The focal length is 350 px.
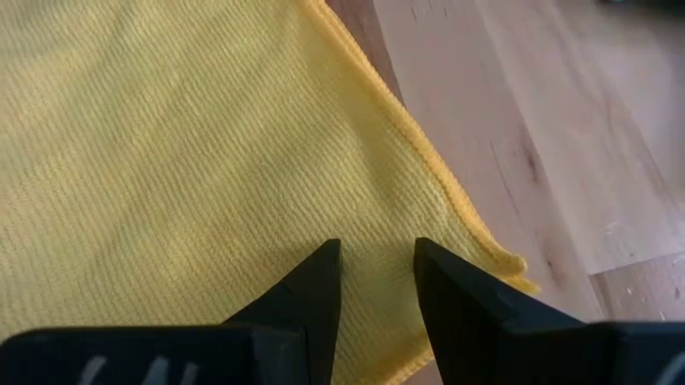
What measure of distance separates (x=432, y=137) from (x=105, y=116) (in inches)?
4.55

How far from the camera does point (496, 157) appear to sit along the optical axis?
0.413 ft

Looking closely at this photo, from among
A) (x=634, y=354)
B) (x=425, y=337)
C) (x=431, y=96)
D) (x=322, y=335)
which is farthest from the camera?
(x=431, y=96)

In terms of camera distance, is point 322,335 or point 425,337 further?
point 425,337

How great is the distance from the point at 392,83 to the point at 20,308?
139 millimetres

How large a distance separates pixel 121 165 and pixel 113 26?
55 mm

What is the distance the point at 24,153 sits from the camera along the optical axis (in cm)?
11.3

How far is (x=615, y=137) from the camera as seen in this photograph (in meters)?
0.131

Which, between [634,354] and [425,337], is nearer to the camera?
[634,354]

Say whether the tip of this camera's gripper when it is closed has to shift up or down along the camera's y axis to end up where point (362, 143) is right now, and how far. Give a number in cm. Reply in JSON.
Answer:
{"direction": "up", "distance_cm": 3.6}

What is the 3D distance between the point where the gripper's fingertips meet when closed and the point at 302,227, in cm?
2.6

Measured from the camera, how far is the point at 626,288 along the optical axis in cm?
11.5

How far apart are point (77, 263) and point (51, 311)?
1.5 cm

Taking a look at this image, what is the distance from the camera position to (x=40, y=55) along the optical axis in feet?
0.402

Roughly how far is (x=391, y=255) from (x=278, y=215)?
3.8 centimetres

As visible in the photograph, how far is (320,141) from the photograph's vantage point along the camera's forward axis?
4.74 inches

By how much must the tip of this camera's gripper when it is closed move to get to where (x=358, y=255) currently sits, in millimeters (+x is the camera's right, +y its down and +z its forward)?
(-7, 1, 1)

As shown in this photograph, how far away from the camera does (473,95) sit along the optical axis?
133 mm

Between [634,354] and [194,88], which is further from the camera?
[194,88]

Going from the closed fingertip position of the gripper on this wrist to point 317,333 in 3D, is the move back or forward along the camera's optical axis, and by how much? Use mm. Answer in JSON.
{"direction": "back", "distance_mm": 44}

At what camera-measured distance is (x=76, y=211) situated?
0.361 feet

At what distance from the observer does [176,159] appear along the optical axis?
0.383ft

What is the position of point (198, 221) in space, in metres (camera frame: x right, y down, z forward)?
(-0.048, 0.009, 0.111)

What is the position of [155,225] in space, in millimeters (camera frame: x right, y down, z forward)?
(-62, 10, 111)

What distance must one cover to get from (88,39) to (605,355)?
0.553ft

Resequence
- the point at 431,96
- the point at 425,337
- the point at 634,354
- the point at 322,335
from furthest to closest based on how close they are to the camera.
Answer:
the point at 431,96
the point at 425,337
the point at 322,335
the point at 634,354

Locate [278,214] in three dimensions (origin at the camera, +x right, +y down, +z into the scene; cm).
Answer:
(-2.2, 0.7, 11.3)
